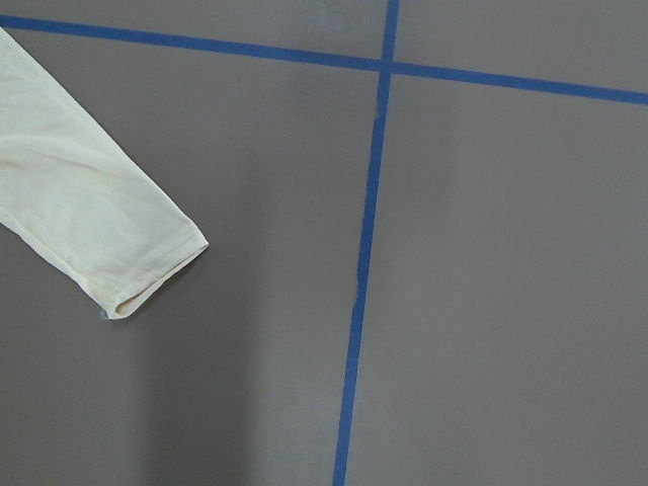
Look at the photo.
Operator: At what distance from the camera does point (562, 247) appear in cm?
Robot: 39.7 centimetres.
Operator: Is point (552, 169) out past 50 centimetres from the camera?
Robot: No.
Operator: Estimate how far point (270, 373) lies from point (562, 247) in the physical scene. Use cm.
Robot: 26.7 centimetres.
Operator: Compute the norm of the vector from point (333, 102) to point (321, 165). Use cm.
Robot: 5.4 centimetres.
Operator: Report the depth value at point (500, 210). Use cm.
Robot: 39.6 centimetres.
